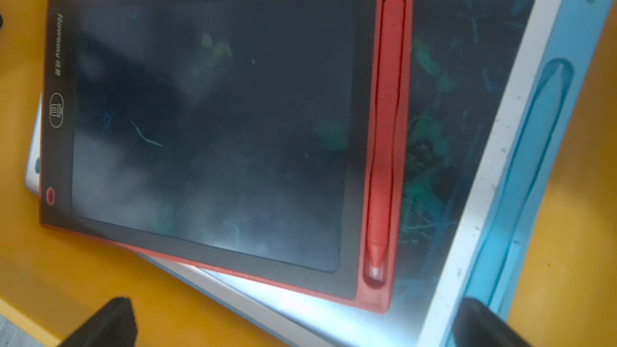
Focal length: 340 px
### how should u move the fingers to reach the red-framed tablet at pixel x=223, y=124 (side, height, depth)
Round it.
2 in to the left, 0 in up, 4 in forward

